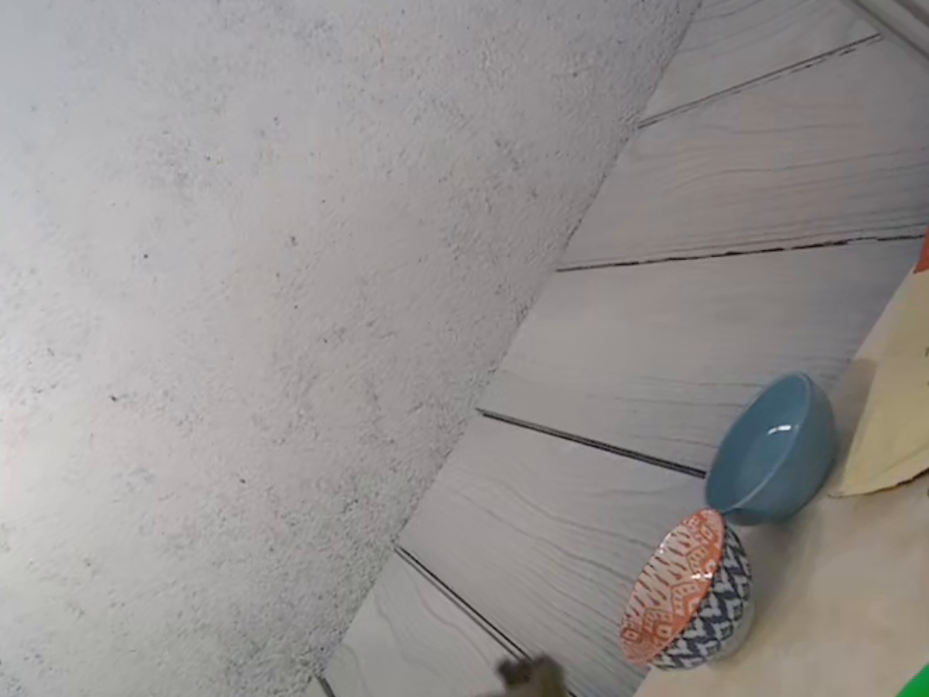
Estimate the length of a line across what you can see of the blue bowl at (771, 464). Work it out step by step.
Physical size ~ 10.2 cm
Opposite edges: (729, 519), (824, 393)
Apparent size = sqrt((824 - 729)**2 + (519 - 393)**2) = 158 px
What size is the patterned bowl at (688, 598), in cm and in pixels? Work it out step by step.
Physical size ~ 10.6 cm
Opposite edges: (670, 668), (712, 510)
Apparent size = sqrt((712 - 670)**2 + (668 - 510)**2) = 163 px
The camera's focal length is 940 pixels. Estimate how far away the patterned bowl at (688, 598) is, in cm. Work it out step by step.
Depth = focal length * physical size / apparent size = 940 * 10.6 / 163 = 61.1 cm
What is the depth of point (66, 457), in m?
0.76
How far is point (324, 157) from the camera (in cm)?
74.2
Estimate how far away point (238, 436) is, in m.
0.78
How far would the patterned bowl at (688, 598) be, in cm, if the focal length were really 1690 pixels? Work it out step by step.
Depth = focal length * physical size / apparent size = 1690 * 10.6 / 163 = 109.9 cm
